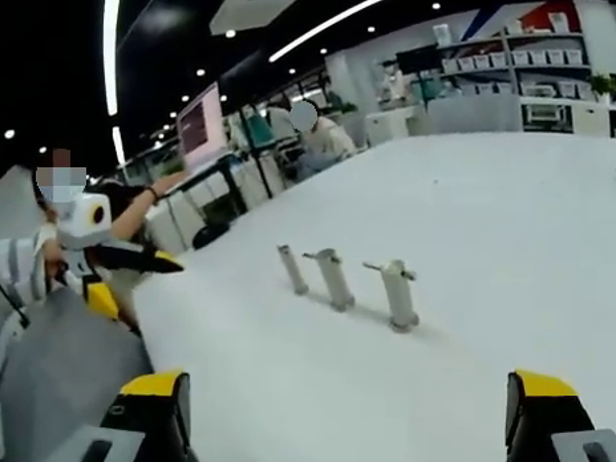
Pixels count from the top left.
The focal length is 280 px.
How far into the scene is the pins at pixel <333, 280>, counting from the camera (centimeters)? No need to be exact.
Maybe 27 centimeters.
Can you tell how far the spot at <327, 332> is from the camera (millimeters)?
262 millimeters, roughly.
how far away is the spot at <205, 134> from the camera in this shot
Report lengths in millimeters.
Roughly 898 millimeters from the viewpoint.
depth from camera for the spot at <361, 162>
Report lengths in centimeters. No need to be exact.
Roughly 91 centimeters.
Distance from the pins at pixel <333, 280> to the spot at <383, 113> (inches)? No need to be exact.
~140 inches
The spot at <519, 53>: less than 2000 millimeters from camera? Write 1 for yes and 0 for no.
0
